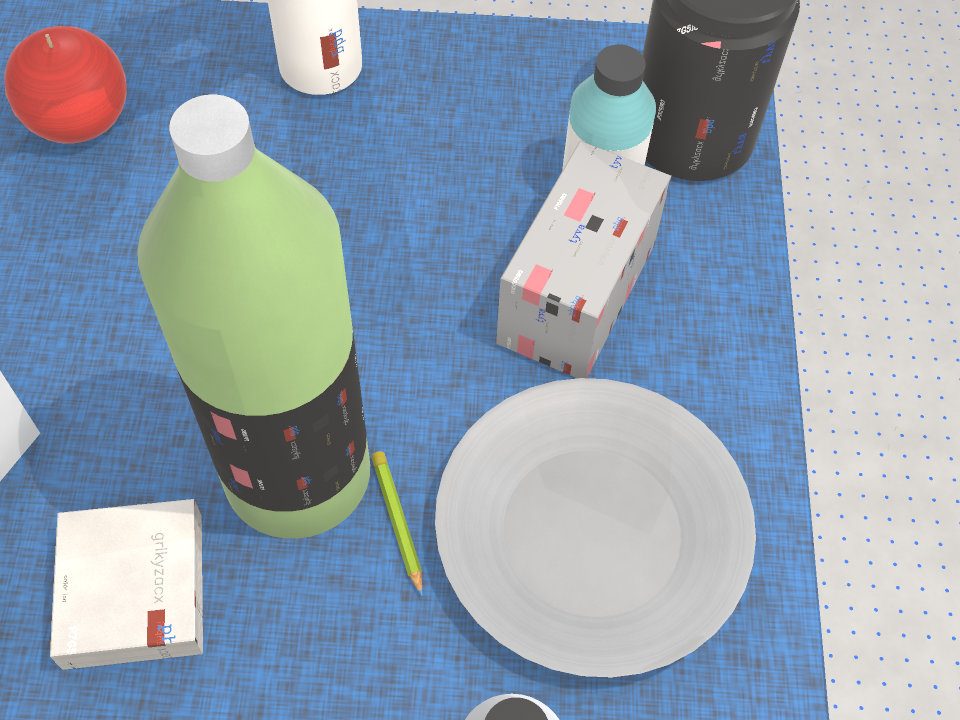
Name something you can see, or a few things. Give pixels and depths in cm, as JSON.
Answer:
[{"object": "plate", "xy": [595, 527], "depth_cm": 71.7}, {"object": "box", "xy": [127, 584], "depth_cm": 67.1}]

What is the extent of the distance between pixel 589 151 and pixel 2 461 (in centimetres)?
40.0

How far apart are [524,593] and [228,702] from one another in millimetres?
173

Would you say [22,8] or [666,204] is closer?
[666,204]

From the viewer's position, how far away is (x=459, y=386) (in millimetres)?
767

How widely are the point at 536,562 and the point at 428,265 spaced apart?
0.22m

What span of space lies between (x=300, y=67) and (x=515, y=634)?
0.42 m

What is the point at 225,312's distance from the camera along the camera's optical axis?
0.51 m

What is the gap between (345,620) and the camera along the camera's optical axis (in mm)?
690

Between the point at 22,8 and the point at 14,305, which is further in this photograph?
the point at 22,8

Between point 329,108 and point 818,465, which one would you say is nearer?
point 329,108

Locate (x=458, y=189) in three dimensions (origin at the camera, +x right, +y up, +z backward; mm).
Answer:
(-15, 117, -845)

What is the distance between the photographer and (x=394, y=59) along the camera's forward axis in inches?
35.59

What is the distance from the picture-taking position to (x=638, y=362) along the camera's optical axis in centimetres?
77.9

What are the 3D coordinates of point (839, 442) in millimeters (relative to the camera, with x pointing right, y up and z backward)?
(465, -107, -1587)

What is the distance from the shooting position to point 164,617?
66.2 centimetres

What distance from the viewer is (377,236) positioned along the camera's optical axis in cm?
82.3

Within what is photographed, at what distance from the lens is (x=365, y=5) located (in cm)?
196.1
